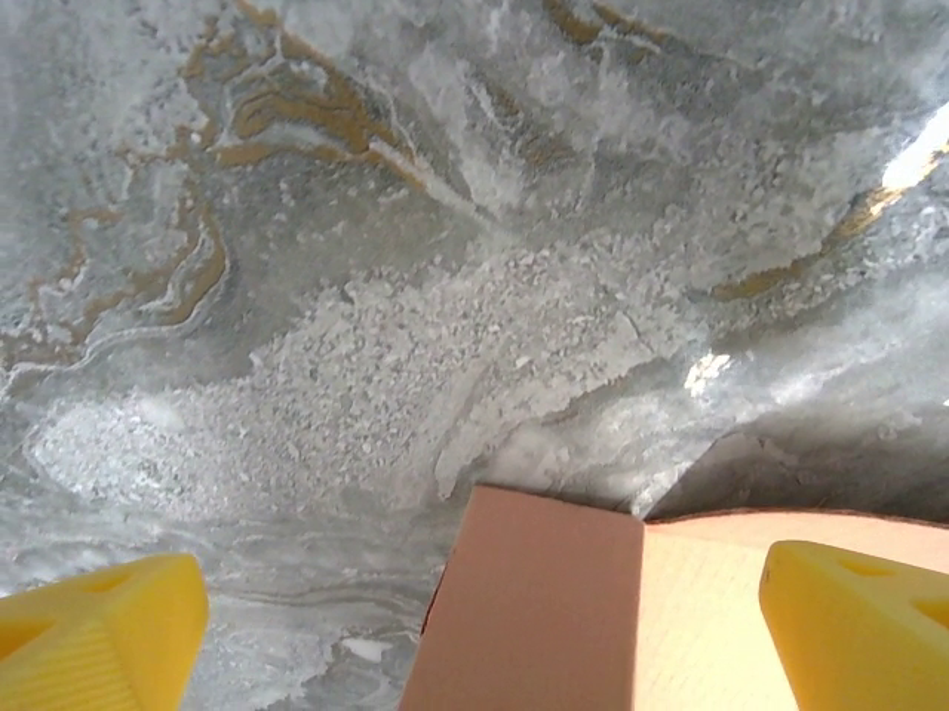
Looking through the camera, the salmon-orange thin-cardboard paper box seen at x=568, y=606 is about 0.12 m away.
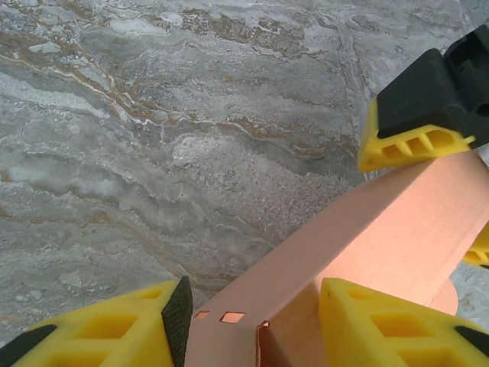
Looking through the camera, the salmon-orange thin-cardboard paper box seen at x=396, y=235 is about 0.12 m away.
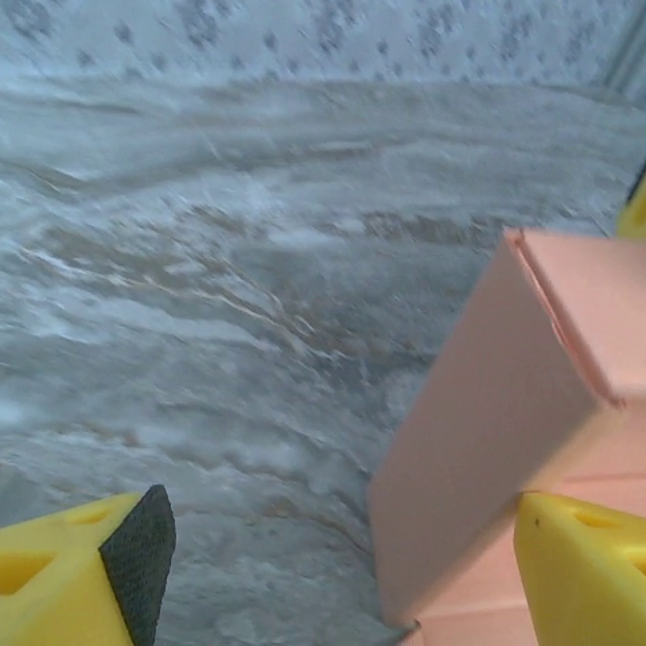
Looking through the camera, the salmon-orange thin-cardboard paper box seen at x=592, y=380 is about 0.08 m away.
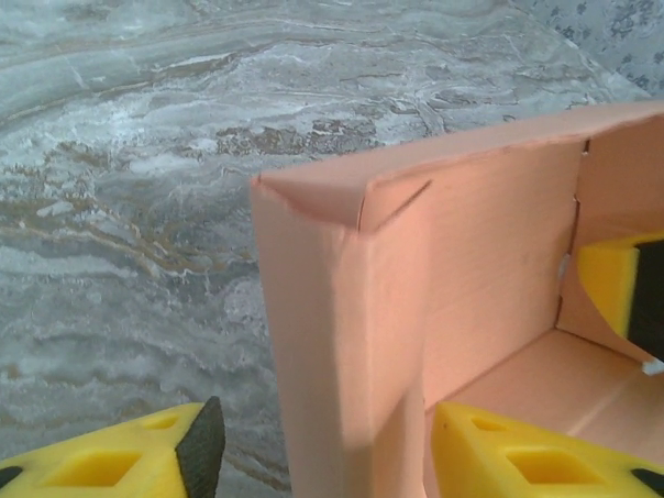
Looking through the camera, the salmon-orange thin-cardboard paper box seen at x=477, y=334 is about 0.16 m away.
